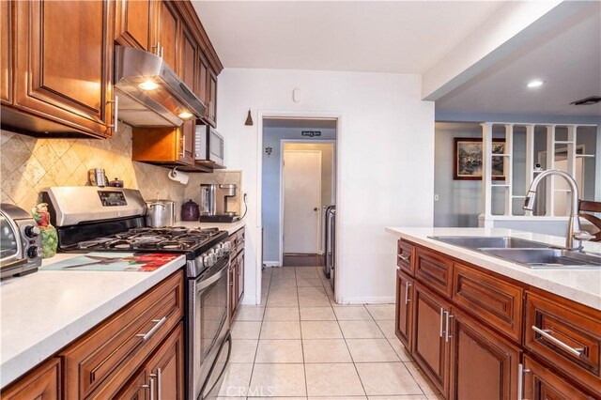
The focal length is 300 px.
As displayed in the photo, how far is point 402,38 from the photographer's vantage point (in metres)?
2.45

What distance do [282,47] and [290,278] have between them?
111 inches

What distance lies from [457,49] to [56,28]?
2.75 metres

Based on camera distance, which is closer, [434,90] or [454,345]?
[454,345]

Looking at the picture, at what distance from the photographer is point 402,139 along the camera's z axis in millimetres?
3221

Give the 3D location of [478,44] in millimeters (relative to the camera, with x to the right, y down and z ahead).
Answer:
(1337, -1168, 2254)

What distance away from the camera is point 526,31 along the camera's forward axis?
1.82m

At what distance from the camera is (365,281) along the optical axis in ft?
10.5

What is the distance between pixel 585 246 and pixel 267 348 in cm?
203

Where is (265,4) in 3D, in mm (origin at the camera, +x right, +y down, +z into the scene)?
(-236, -1315, 2014)

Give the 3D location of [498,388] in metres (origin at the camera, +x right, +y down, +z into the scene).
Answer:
(0.74, 0.71, 1.13)

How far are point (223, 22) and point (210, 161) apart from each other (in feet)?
3.46

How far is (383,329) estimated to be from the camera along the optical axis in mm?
2588

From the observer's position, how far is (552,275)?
977mm

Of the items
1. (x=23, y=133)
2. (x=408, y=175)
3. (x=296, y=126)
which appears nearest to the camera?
(x=23, y=133)

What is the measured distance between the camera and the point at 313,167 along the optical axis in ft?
18.5

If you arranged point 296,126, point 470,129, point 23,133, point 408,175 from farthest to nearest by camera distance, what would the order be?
point 470,129, point 296,126, point 408,175, point 23,133

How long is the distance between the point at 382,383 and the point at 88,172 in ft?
6.93

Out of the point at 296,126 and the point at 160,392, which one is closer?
the point at 160,392

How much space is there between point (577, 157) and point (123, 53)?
19.5 feet

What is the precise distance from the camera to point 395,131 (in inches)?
126

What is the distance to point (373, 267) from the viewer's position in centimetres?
322

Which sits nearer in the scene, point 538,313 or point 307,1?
point 538,313
